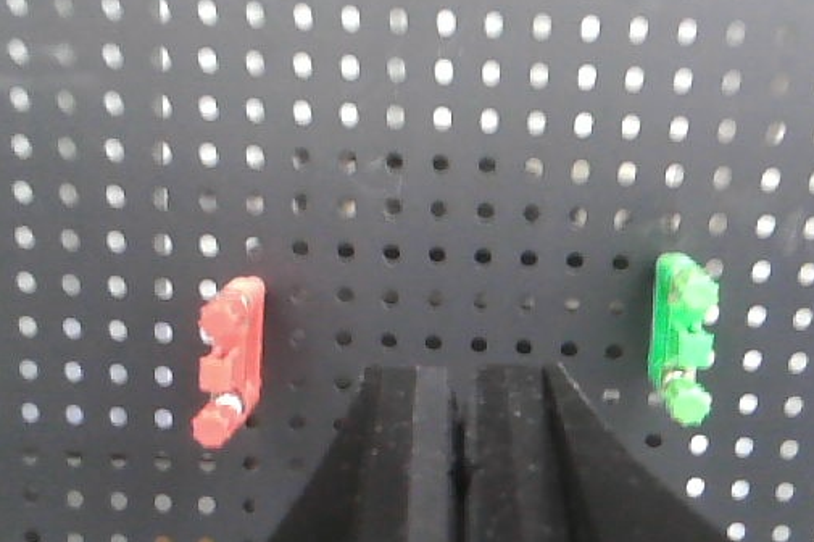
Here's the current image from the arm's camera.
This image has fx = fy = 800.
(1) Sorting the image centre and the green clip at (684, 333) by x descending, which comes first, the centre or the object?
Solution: the object
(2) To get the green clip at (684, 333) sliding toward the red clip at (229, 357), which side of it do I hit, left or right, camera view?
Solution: right
